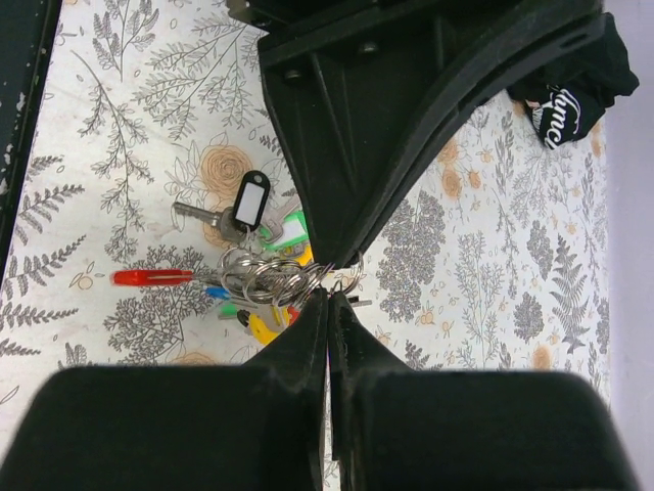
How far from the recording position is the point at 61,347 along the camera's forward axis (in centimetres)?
22.3

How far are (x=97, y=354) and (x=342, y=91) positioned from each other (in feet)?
0.68

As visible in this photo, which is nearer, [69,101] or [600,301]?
[69,101]

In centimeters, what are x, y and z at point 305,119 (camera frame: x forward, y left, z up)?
(14.6, 0.9, 4.8)

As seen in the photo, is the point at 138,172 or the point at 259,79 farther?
the point at 259,79

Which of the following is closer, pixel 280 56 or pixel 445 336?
pixel 280 56

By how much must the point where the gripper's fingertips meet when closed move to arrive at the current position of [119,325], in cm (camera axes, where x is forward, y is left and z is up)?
(9.0, 12.7, -2.7)

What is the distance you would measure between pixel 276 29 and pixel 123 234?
0.17m

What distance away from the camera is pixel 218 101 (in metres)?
0.28

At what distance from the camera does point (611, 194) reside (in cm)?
61.6

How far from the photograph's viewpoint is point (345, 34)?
0.380 ft

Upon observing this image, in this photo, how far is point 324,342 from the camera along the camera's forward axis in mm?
97

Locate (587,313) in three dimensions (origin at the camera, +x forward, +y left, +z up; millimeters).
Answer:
(544, -352, -87)

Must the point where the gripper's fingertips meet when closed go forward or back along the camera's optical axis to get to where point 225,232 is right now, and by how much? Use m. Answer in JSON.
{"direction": "forward", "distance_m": 0.130}

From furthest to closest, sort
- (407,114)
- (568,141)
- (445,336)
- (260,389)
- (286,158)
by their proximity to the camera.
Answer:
(568,141) → (445,336) → (286,158) → (407,114) → (260,389)

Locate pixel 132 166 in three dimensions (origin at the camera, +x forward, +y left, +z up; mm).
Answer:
(250, 125, 53)

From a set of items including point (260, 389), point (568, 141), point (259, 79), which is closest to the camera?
point (260, 389)

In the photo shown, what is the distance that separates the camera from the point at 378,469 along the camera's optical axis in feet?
0.10

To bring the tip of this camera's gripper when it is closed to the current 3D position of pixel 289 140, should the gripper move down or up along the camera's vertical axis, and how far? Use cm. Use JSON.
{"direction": "up", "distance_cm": 5.9}

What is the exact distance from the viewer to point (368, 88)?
0.13 m

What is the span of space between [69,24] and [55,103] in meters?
0.05

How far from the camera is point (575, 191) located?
556 mm

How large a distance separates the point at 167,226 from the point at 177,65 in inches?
4.37

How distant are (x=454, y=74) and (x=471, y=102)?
0.087ft

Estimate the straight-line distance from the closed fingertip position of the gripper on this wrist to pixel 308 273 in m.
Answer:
0.02

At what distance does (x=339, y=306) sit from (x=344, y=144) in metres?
0.06

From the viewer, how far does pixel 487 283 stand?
0.43 meters
